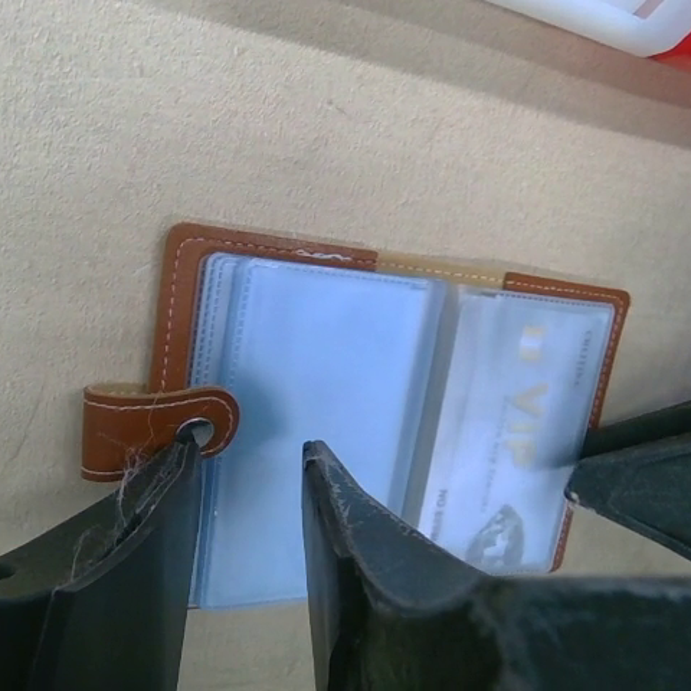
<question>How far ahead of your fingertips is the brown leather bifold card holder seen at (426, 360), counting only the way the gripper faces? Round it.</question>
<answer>4 centimeters.</answer>
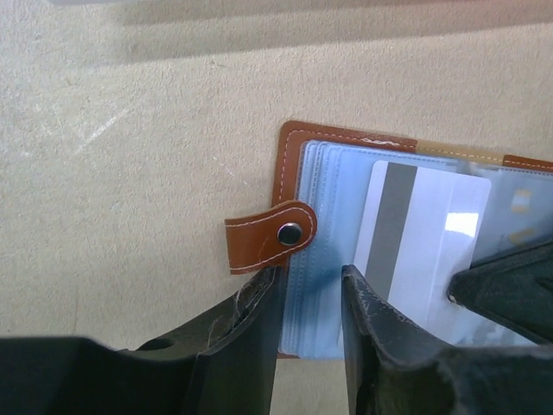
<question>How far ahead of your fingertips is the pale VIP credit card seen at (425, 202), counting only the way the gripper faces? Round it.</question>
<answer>3 centimeters.</answer>
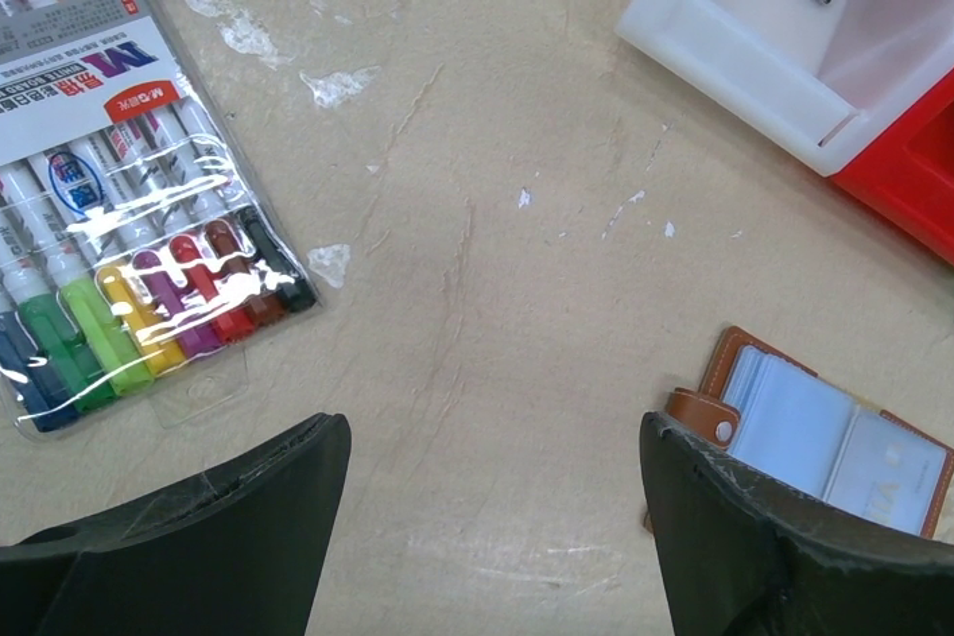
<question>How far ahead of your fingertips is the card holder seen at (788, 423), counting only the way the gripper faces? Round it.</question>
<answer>7 centimeters.</answer>
